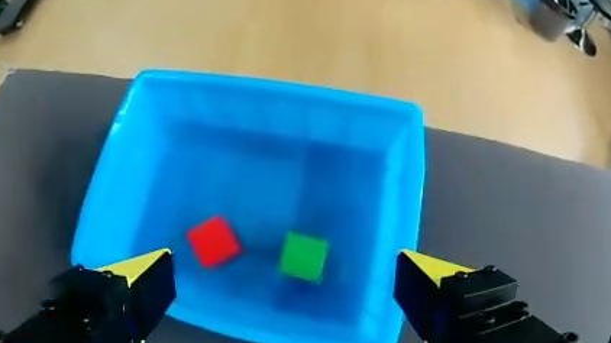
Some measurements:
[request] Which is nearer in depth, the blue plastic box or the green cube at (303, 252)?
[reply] the green cube
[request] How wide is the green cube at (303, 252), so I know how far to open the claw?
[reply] 2.9 centimeters
